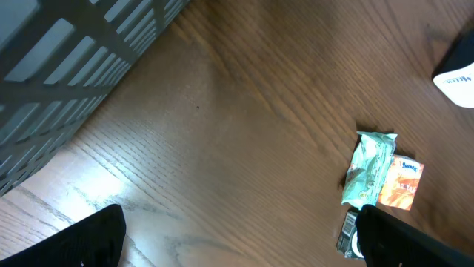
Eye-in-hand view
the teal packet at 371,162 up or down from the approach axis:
down
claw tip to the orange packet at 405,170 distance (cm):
35
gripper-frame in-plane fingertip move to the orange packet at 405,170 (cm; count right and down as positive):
(24, 13)
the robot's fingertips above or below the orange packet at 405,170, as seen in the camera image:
below
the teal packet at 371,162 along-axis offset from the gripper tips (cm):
21
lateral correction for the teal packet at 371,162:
right
